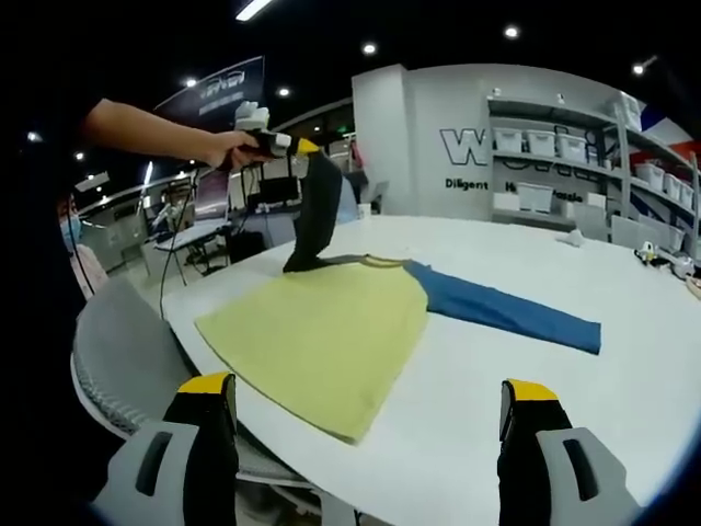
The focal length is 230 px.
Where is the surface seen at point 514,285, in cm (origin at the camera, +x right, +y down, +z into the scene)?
(30.7, 2.4, 40.2)

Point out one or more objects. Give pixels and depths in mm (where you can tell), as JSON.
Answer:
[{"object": "yellow garment", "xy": [317, 335], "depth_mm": 316}, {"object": "white table", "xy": [612, 407]}, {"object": "grey mesh chair", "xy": [121, 351]}]

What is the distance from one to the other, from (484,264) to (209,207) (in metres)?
0.986

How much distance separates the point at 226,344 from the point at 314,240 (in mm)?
295

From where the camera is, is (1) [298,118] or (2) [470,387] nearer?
(2) [470,387]

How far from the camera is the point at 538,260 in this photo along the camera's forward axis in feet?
1.689

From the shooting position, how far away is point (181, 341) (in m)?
0.303

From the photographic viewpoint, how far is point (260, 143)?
0.359 metres

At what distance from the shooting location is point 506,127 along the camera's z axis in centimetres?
186.0

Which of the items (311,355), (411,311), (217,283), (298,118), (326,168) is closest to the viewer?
(311,355)

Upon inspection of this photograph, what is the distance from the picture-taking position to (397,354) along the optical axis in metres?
0.270

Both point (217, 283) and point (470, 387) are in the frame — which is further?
point (217, 283)

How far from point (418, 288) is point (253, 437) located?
1.171ft

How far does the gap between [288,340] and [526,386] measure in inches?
11.77

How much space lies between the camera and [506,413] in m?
0.069

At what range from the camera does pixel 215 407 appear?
0.064 meters

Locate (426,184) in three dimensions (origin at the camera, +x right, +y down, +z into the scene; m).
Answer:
(0.779, -1.102, 2.646)

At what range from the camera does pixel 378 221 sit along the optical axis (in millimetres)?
1132
